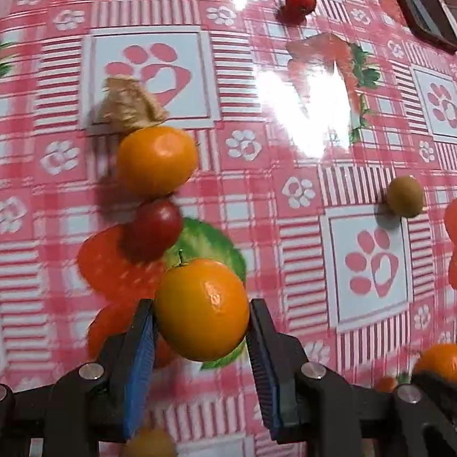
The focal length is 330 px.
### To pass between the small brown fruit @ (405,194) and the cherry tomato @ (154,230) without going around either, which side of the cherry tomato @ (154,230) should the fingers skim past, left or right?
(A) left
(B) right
B

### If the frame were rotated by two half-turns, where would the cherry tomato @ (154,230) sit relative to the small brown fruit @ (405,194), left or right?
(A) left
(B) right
A

